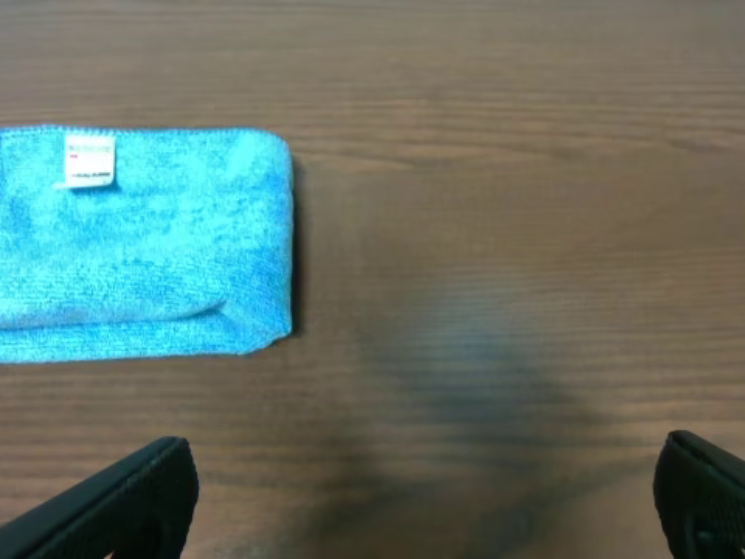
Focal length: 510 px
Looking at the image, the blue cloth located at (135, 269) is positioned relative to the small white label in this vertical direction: down.
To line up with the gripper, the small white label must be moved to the right in this image.
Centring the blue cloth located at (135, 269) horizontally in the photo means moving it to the right.
